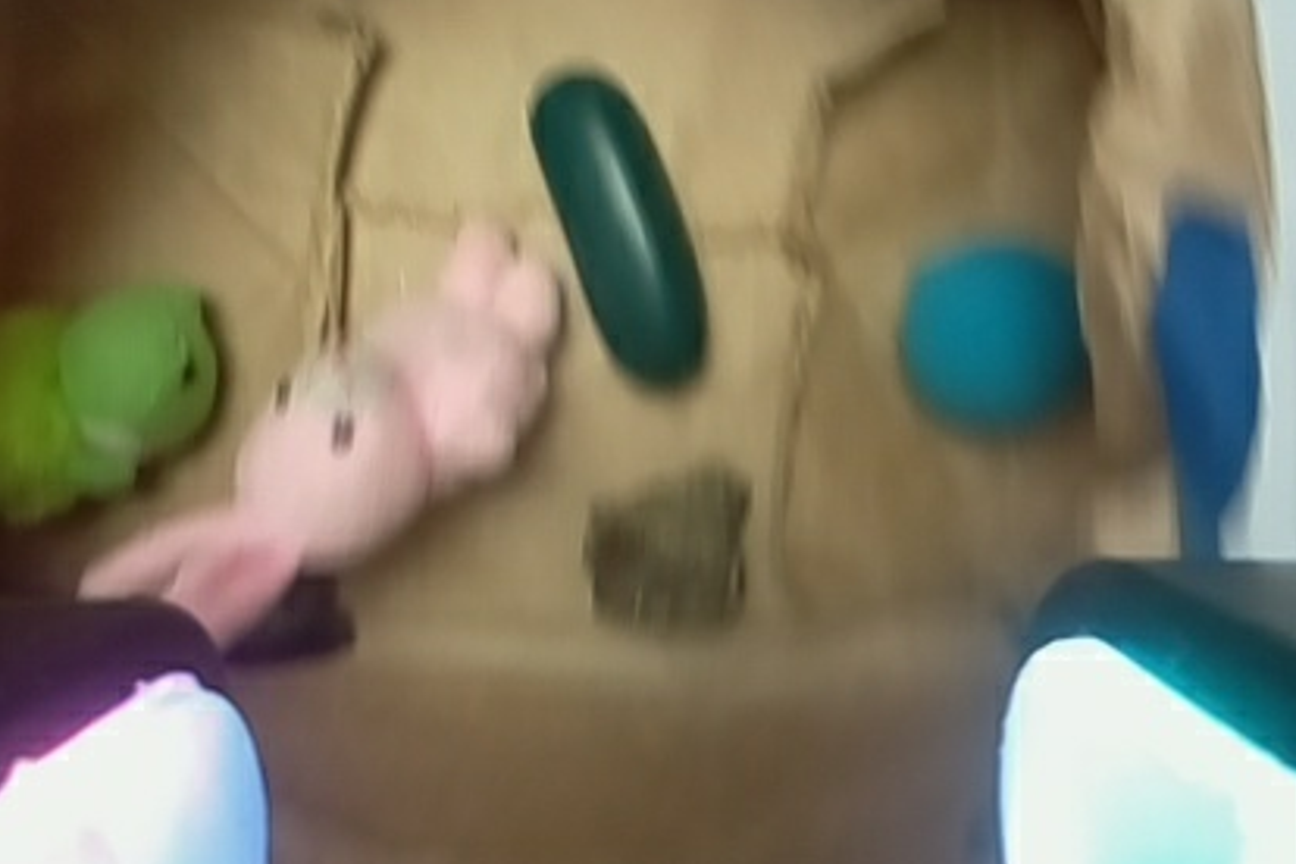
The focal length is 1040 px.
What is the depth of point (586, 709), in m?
0.24
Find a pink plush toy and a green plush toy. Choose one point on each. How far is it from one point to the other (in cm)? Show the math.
Pink plush toy: pixel (411, 411), depth ≈ 20.3 cm
Green plush toy: pixel (57, 408), depth ≈ 21.2 cm
Difference across the image ≈ 7.6 cm
Depth difference = 21.2 − 20.3 = 0.9 cm
Straight-line distance = √(difference across the image² + depth difference²) = √(7.6² + 0.9²) = 7.7 cm
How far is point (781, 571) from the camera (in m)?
0.24
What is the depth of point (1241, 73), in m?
0.14
